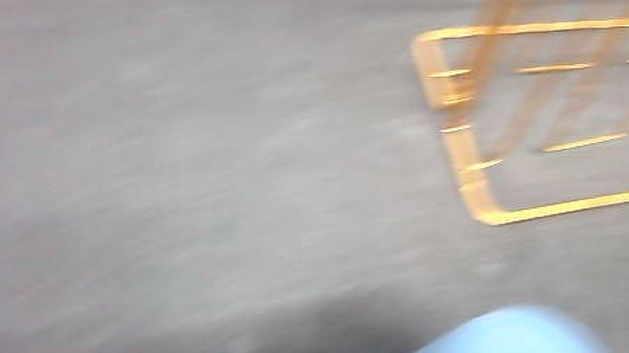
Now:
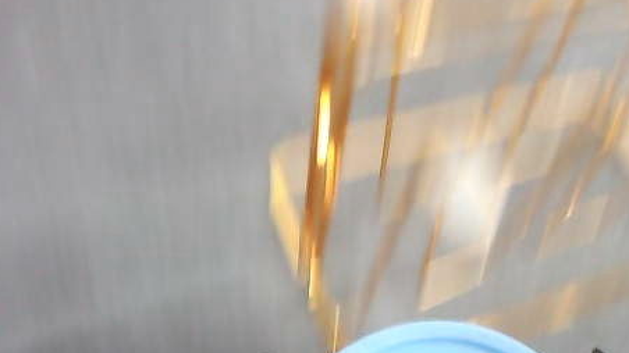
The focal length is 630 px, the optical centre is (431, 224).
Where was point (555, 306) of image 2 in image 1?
out of view
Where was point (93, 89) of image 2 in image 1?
out of view
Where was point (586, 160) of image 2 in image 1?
out of view
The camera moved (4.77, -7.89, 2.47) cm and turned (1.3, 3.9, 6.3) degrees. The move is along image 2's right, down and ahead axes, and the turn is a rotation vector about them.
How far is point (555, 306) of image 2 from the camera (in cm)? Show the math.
Match in image 1: out of view, so can't triangulate
Depth ≈ 36.4 cm
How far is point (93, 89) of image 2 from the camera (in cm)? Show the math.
Match in image 1: out of view, so can't triangulate
Depth ≈ 37.0 cm
